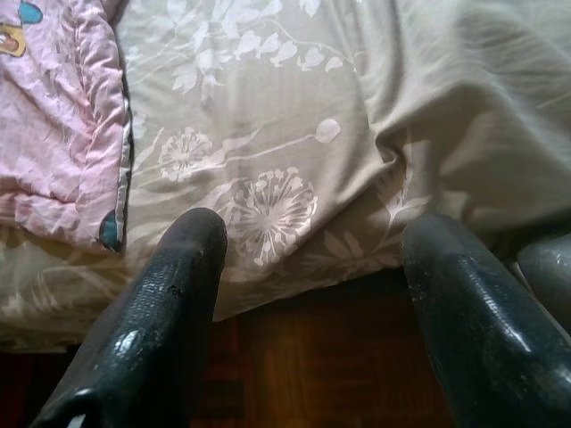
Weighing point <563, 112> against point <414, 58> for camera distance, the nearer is point <563, 112>.
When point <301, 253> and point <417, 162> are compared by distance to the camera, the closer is point <417, 162>.
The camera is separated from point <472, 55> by 10 inches.
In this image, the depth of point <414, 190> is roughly 11 inches.
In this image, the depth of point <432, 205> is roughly 11 inches.
